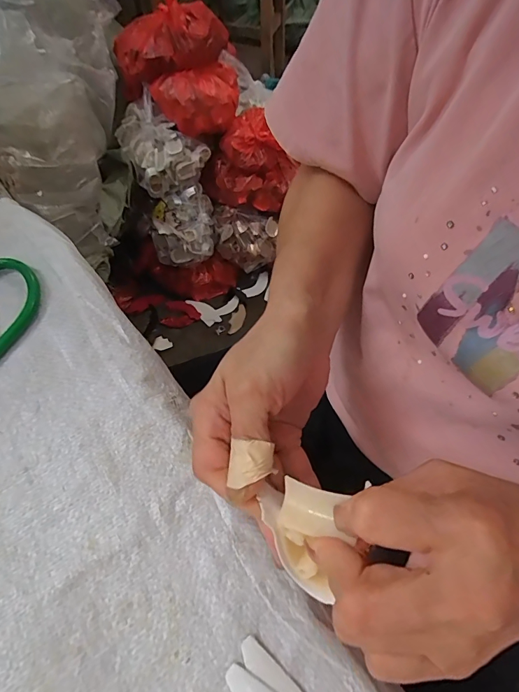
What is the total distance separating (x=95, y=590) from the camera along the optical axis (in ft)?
0.780

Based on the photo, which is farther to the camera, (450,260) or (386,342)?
(386,342)

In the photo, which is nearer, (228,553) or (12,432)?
(228,553)

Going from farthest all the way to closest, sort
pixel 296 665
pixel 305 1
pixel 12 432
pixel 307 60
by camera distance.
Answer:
pixel 305 1 > pixel 12 432 > pixel 307 60 > pixel 296 665

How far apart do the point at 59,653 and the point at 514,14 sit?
37.8cm

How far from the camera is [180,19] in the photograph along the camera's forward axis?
901 millimetres

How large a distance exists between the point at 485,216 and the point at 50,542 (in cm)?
30.9

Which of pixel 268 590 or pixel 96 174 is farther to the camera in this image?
pixel 96 174

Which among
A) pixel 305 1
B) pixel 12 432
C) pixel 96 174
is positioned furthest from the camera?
pixel 305 1

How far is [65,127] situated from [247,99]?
522 mm

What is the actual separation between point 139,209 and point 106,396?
0.937m

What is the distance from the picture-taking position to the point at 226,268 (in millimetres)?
1183

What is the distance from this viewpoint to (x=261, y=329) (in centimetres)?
22.4

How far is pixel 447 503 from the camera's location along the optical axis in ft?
0.475

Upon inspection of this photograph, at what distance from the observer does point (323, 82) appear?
0.245 metres

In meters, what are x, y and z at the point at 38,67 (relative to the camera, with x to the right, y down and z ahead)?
(-0.438, -0.554, 0.763)

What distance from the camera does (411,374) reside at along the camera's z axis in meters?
0.259

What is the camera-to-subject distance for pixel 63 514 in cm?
25.9

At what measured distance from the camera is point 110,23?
3.299 ft

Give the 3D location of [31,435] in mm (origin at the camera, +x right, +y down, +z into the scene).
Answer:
(-160, 62, 283)

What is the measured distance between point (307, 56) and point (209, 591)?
0.342m

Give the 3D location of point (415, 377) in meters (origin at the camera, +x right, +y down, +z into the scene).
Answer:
(0.103, 0.020, 0.257)

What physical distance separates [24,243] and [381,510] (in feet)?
1.206
